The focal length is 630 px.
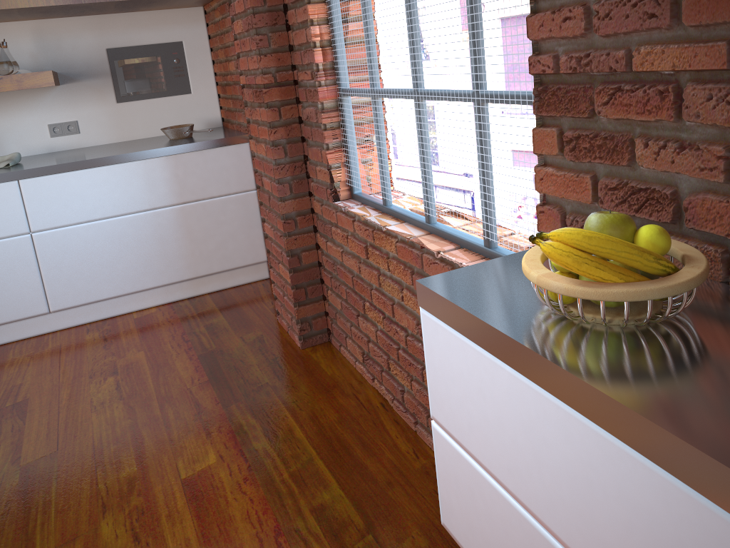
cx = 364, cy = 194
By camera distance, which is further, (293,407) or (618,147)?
(293,407)

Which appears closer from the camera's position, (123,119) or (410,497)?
(410,497)

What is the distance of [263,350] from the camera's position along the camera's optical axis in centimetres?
280

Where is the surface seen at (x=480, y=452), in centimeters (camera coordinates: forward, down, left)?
(95, 39, -18)

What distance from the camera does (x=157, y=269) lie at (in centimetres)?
344

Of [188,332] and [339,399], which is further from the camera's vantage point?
[188,332]

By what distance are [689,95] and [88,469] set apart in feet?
6.92

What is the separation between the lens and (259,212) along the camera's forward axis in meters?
3.62

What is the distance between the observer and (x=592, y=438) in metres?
0.70

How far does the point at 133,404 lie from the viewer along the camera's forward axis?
8.09 feet

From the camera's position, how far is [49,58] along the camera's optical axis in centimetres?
370

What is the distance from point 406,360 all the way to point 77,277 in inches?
81.0

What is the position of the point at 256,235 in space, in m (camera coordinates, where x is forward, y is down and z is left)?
(3.64, 0.24, 0.63)

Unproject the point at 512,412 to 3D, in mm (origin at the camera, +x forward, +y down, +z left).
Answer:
(844, 292, -199)

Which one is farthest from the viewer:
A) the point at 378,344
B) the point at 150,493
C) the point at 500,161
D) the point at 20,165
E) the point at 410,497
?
the point at 500,161

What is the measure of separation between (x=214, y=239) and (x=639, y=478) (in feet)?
10.2

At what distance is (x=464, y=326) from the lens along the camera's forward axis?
917 mm

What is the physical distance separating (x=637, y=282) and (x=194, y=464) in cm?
175

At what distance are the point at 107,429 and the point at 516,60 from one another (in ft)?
16.1

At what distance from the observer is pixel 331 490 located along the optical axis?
185 cm

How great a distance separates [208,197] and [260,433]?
1624 mm

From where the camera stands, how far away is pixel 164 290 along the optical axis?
3491mm

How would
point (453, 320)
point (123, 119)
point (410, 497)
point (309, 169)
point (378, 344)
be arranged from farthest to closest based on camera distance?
point (123, 119)
point (309, 169)
point (378, 344)
point (410, 497)
point (453, 320)
